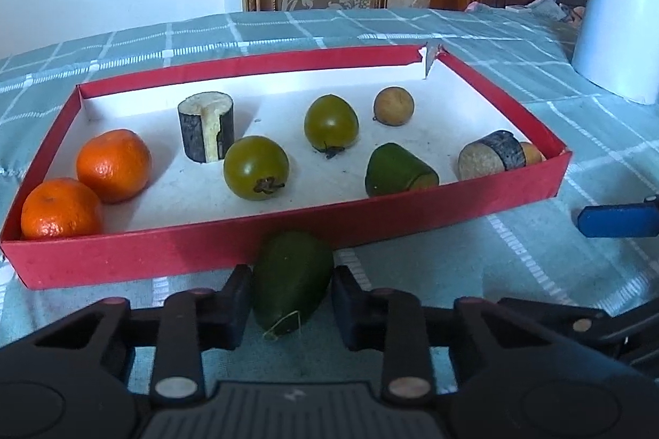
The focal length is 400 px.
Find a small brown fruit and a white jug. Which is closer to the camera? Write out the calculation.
Small brown fruit: pixel (394, 103), depth ~ 26.9 cm
White jug: pixel (608, 52), depth ~ 37.3 cm
Comparison: 26.9 < 37.3
Closer: small brown fruit
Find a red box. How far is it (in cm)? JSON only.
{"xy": [169, 230], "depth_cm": 15.1}
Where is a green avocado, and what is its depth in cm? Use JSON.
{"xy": [293, 269], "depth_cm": 14.3}
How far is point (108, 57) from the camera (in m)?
0.442
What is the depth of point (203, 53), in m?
0.421
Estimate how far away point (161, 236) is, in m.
0.153
